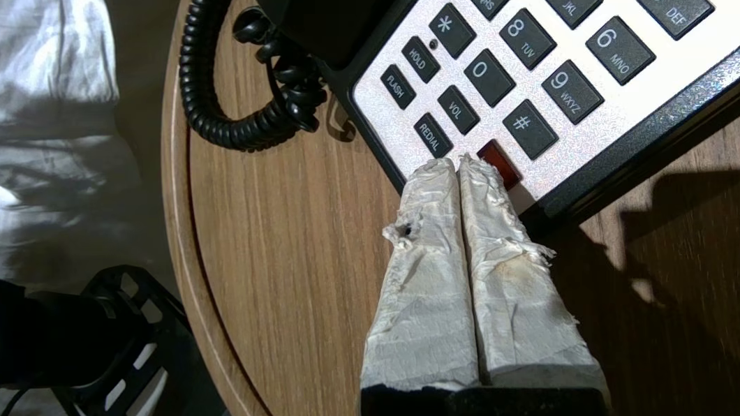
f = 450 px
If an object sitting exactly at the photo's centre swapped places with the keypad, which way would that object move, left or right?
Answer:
right
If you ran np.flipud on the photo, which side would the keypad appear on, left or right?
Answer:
right
